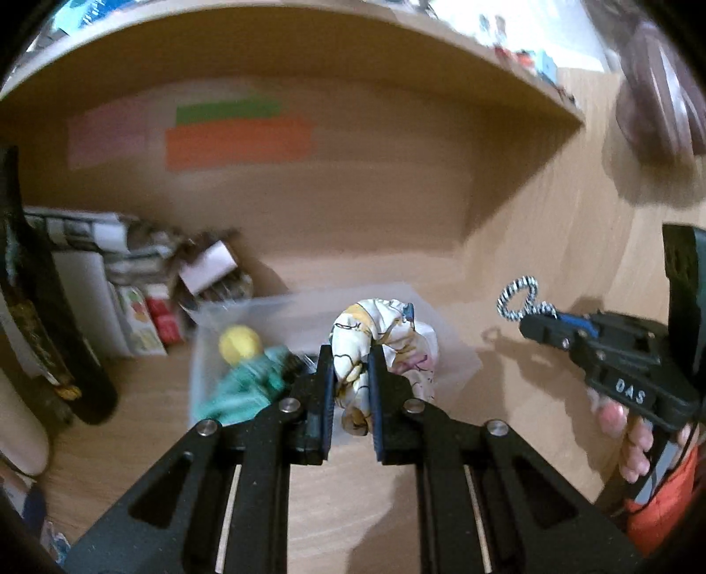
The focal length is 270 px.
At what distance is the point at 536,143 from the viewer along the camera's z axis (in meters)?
0.308

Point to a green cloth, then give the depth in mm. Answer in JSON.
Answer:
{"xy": [247, 389], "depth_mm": 187}

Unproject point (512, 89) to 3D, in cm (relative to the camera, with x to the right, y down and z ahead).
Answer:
(18.3, -22.5, 20.8)

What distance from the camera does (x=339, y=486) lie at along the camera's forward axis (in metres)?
0.186

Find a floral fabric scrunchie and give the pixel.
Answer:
(388, 345)

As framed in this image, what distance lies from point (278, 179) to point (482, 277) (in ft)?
1.317

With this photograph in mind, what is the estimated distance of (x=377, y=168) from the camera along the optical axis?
1.282ft

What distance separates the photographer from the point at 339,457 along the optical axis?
21.2cm

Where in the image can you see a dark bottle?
[40,318]

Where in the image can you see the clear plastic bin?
(201, 353)

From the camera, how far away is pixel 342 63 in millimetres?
227

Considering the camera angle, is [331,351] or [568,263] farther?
[568,263]

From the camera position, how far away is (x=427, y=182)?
432 mm

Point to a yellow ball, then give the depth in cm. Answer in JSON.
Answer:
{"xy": [239, 345], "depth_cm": 26.8}

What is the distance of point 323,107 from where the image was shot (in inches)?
12.31

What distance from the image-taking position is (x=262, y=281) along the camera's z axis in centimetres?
41.5

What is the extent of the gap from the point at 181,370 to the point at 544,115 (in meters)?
0.604

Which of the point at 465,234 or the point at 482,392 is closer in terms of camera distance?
the point at 482,392

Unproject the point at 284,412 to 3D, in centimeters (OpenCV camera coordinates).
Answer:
(-2.1, 3.8, 7.4)

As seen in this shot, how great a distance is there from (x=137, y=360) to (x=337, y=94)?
0.455 metres

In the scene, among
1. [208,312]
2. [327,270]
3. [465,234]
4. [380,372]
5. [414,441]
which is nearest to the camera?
[414,441]

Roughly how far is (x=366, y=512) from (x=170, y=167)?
0.445 metres
